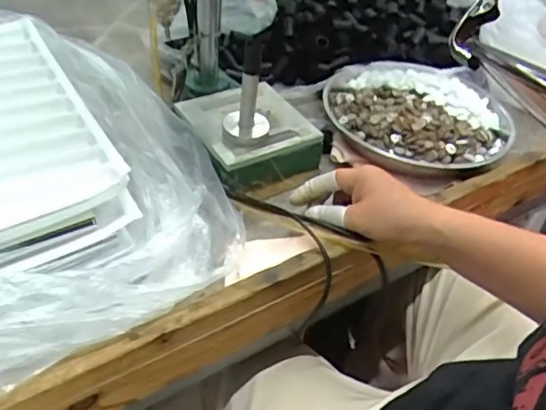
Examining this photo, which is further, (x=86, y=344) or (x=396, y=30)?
(x=396, y=30)

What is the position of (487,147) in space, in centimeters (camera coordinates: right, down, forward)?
(25.2, -6.8, 66.1)

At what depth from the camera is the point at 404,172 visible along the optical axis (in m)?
0.614

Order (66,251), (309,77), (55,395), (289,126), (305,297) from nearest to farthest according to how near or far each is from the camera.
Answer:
1. (55,395)
2. (66,251)
3. (305,297)
4. (289,126)
5. (309,77)

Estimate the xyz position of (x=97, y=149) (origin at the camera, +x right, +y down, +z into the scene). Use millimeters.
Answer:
(-146, -46, 469)

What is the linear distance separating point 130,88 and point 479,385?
0.413 metres

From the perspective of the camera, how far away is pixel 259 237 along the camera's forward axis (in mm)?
540

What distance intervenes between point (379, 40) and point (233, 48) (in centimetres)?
19.9

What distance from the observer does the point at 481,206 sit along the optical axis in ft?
2.076

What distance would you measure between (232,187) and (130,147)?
11.6 centimetres

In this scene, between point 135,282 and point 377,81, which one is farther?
point 377,81

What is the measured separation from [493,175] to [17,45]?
0.519 m

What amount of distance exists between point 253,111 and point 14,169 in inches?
9.45

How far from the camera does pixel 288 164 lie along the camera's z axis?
0.605m

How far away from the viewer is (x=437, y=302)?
639 mm

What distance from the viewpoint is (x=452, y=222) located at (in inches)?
19.17

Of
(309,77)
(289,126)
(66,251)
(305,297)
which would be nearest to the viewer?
(66,251)

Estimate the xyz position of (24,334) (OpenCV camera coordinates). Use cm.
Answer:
(-16.5, 8.6, 37.4)

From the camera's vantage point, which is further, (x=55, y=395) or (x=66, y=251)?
(x=66, y=251)

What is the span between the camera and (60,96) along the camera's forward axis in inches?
20.14

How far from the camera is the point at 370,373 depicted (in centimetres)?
76.1

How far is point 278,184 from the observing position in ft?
1.959

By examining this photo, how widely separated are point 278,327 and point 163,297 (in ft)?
0.485
